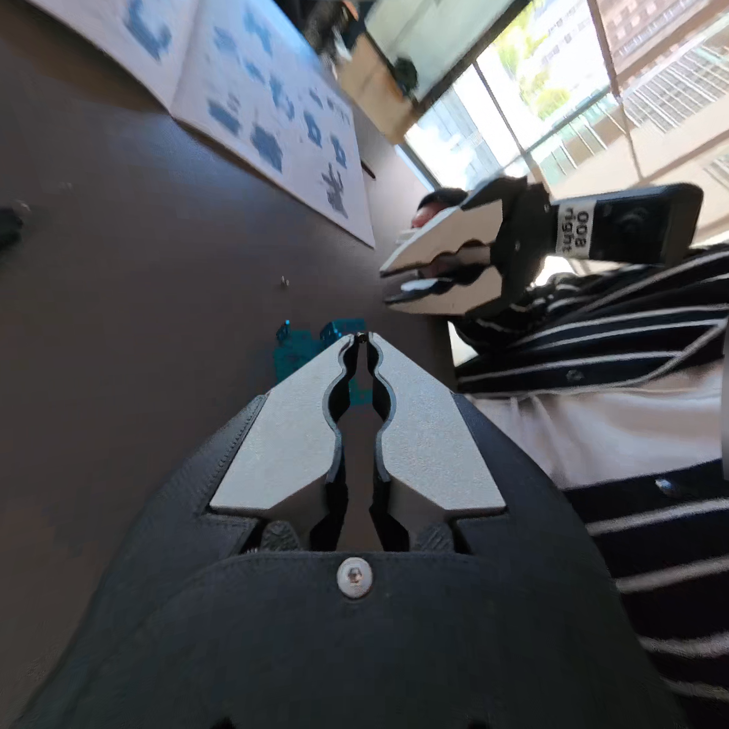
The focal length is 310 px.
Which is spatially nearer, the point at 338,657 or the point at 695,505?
the point at 338,657

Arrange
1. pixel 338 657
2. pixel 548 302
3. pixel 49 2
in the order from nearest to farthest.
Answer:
1. pixel 338 657
2. pixel 49 2
3. pixel 548 302

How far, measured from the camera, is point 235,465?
0.241 ft

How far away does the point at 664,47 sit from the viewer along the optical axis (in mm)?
2450

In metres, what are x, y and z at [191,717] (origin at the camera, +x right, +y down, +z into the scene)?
(-0.021, 0.043, 0.038)

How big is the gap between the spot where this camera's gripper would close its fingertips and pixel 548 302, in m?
0.339

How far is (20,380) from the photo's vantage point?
11.5 cm

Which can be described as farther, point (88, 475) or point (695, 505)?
point (695, 505)

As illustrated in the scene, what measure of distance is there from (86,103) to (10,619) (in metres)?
0.246

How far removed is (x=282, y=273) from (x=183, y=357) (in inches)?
4.10

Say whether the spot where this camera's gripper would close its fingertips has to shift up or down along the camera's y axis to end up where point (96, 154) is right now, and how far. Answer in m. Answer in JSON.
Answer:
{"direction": "up", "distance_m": 0.101}

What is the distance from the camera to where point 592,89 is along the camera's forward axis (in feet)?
8.910

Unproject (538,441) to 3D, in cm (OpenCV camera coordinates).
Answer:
(16.6, 7.3, 29.1)

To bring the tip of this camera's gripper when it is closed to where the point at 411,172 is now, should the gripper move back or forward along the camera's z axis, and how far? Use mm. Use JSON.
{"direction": "forward", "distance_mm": 414}

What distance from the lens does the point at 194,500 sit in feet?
0.217

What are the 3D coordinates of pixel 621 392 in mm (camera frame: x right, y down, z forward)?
(229, 25, 273)

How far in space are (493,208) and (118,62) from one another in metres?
0.253

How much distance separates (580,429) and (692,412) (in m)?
0.074

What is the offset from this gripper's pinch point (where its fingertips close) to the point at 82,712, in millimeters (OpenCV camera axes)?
(-34, 58, -115)

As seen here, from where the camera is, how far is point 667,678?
175 millimetres

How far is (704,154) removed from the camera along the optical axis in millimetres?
3072

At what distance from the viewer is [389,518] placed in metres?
0.211

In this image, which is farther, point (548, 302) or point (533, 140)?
point (533, 140)

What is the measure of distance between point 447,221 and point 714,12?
4174 millimetres

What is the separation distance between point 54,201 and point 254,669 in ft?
0.677

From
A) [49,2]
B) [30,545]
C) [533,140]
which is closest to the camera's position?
[30,545]

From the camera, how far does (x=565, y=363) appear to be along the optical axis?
11.87 inches
